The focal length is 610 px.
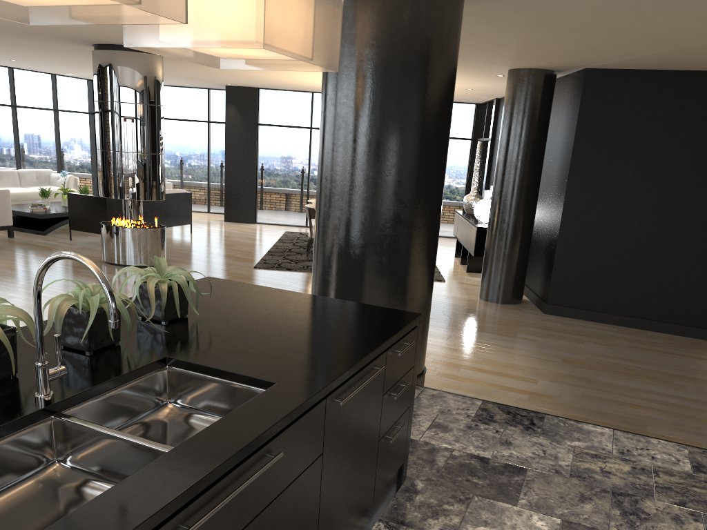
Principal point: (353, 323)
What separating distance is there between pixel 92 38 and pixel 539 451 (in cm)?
676

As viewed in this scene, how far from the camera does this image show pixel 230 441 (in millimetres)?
1492

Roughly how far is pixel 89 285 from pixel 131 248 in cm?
638

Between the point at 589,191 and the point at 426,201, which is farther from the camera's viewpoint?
the point at 589,191

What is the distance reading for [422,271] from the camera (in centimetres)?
410

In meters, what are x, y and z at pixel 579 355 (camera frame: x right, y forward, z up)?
(2.16, 5.83, -0.30)

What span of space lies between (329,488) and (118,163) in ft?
22.6

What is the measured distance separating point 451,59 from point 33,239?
8118 mm

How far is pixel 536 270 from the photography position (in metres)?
7.79

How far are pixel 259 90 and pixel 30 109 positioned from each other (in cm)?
459

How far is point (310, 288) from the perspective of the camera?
768 cm

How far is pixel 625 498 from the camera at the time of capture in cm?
297

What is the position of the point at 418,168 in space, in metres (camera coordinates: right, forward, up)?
(0.41, 3.83, 0.97)

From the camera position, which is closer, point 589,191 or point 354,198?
point 354,198

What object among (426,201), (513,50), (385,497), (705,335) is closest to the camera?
(385,497)

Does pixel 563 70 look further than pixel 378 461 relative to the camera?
Yes

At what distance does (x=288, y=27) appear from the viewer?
6.37 feet

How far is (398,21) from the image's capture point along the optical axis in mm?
3516

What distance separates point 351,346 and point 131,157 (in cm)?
652

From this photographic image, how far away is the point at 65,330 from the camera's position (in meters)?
2.00

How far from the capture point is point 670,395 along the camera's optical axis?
4980 millimetres

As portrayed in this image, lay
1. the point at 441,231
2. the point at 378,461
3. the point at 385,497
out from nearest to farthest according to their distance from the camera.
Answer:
the point at 378,461 < the point at 385,497 < the point at 441,231

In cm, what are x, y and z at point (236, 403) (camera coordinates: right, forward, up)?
(-37, 195, -26)
